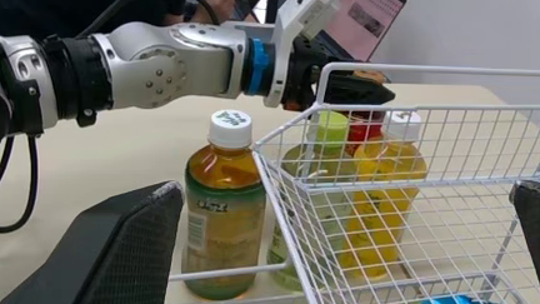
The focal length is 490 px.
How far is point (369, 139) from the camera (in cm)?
38.0
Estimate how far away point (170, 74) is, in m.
0.362
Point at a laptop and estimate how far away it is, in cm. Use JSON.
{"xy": [370, 8], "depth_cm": 126.5}
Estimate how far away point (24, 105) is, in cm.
30.8
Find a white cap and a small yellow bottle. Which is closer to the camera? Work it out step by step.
White cap: pixel (231, 126), depth ~ 34.1 cm
Small yellow bottle: pixel (390, 158), depth ~ 38.1 cm
Depths: 34.1 < 38.1
Answer: white cap
